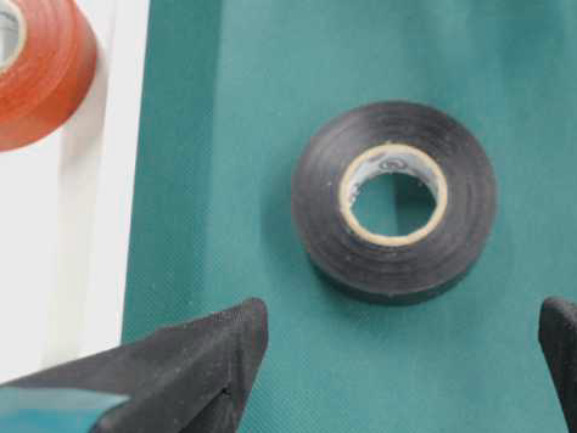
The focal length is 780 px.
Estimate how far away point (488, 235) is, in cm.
25.8
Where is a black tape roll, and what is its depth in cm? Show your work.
Location: (390, 136)
Endpoints: (292, 203), (496, 203)
Span in the image = 496 - 292 = 204 px
Real span ~ 6.8 cm
Depth = focal length * real span / span in the image = 780 * 6.8 / 204 = 26.0 cm
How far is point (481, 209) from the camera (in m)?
0.260
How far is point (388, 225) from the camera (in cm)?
27.8
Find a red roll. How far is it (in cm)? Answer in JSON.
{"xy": [43, 85], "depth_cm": 27.3}
